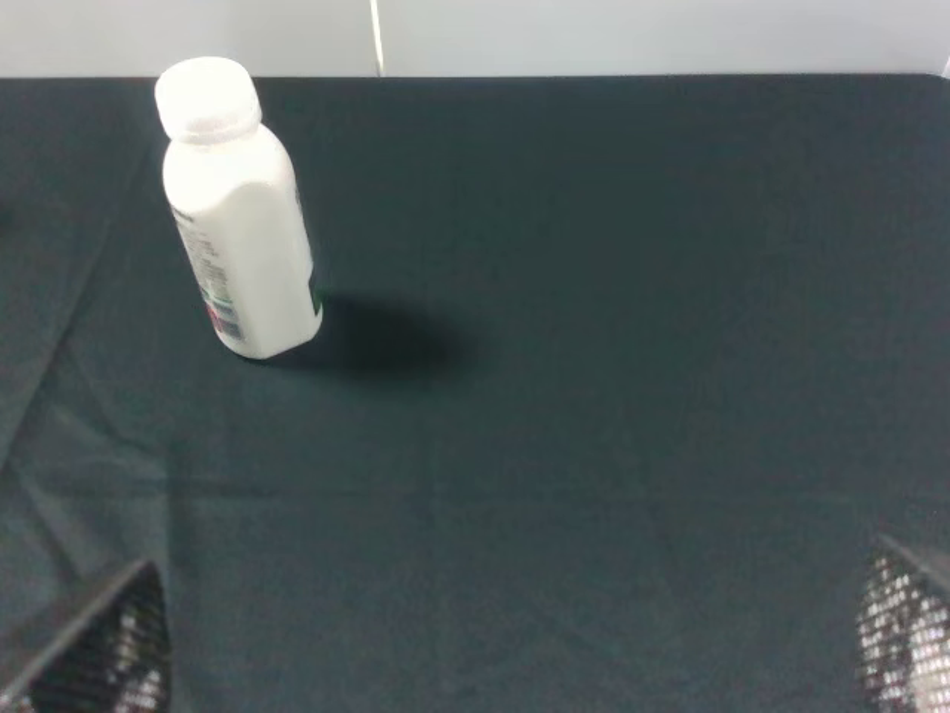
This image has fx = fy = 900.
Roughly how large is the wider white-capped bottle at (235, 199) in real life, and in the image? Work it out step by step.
Real size: about 15.3 cm
Endpoints: (187, 62), (288, 347)
Size in the image = sqrt((288 - 187)^2 + (347 - 62)^2) = 302 px
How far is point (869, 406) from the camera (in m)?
0.463
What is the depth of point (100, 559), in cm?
40.4
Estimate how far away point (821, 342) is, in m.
0.493
